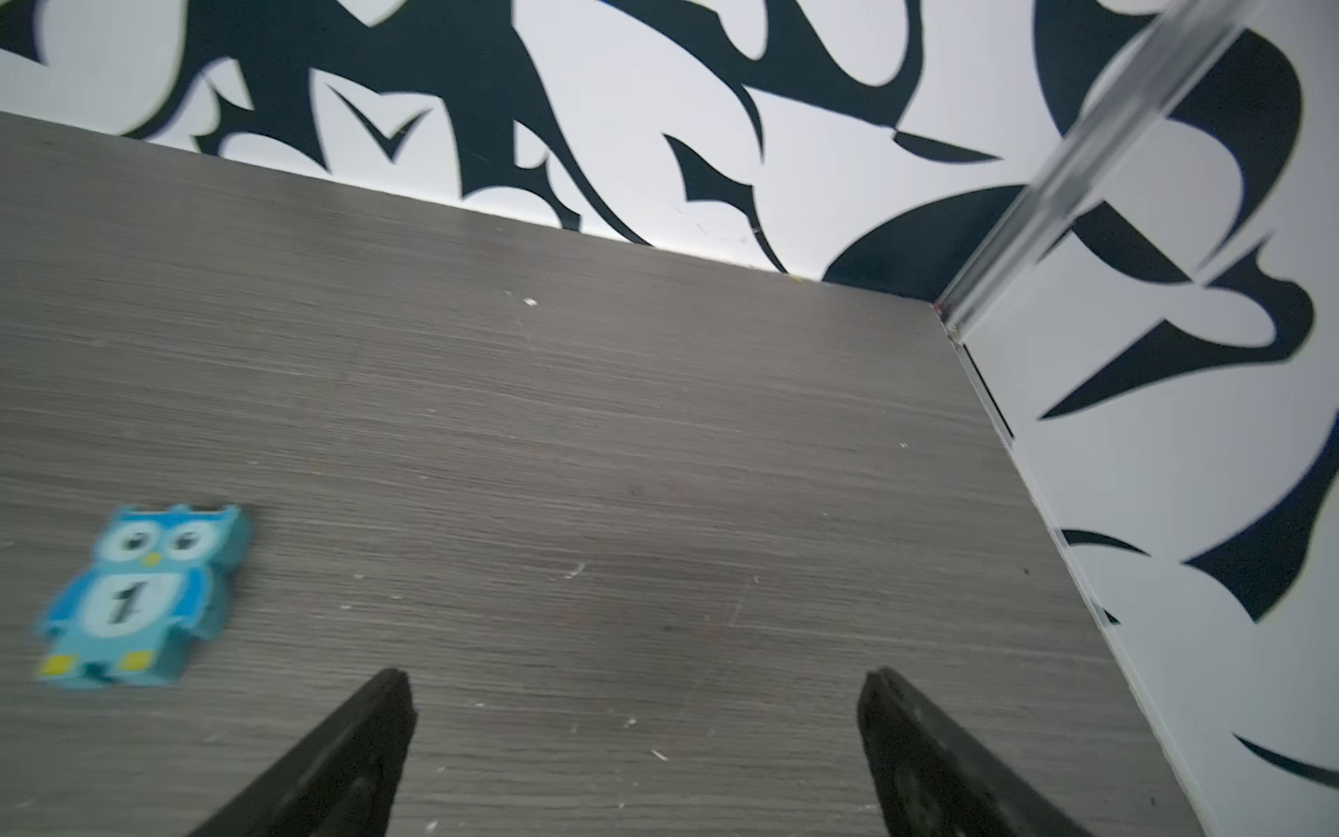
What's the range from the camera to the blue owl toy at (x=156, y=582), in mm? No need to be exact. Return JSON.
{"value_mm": 200}
